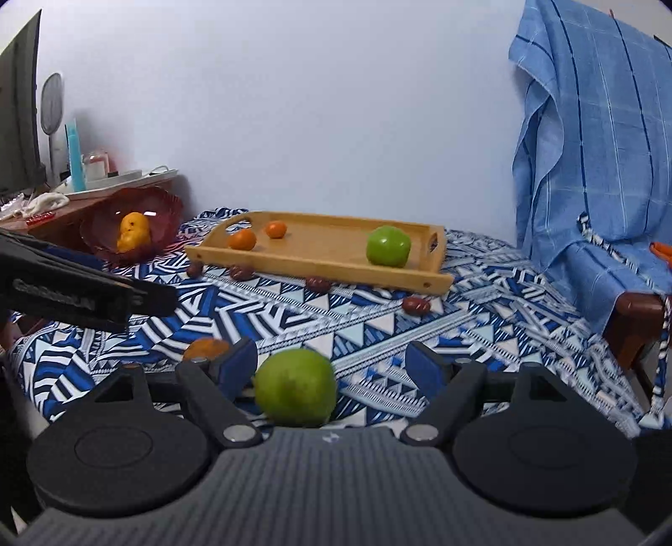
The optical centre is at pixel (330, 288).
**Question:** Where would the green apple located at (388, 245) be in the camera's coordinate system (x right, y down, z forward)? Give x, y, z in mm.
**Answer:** (68, -27, 371)

